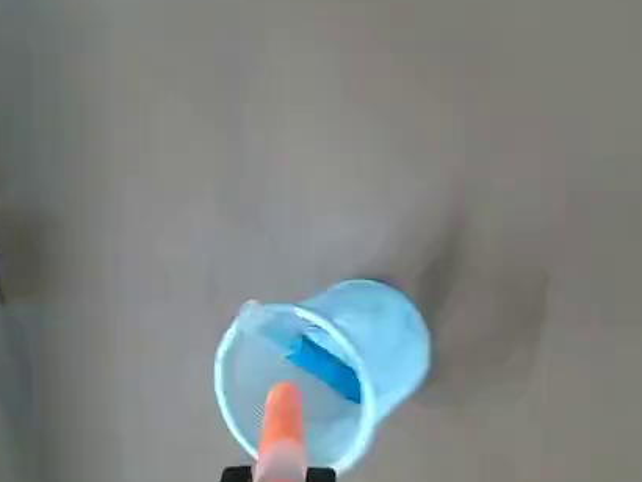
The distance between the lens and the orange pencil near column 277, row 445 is 16.5 centimeters.
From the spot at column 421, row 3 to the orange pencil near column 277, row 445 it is 26.6 centimeters.
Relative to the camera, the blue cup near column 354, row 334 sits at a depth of 29.1 centimeters.
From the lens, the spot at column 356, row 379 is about 32.1 centimeters away.
